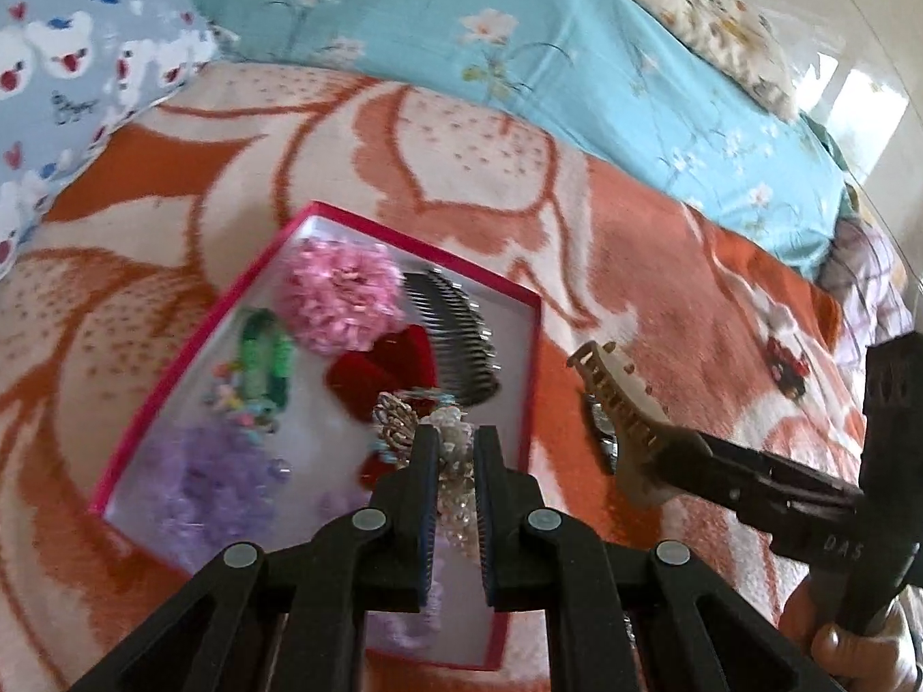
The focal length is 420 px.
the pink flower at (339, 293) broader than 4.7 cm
yes
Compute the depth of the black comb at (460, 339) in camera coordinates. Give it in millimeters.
~294 mm
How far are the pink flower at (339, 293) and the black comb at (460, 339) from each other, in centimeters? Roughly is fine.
~9 cm
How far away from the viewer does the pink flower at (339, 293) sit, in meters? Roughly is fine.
~0.27 m
